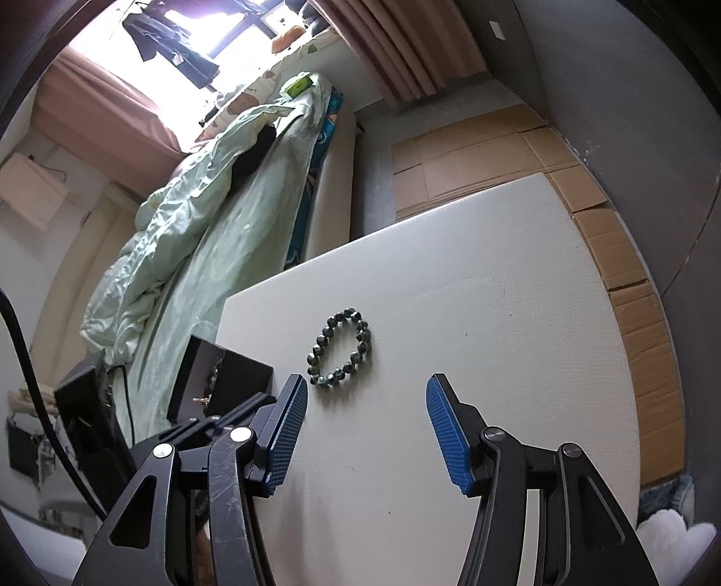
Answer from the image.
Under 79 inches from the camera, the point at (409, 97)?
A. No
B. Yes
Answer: B.
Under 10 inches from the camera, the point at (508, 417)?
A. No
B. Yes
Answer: B.
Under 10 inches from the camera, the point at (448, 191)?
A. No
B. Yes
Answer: A.
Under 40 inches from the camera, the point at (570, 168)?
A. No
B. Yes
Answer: B.
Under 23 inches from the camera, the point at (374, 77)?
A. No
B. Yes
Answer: A.
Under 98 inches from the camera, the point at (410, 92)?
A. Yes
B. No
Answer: A.
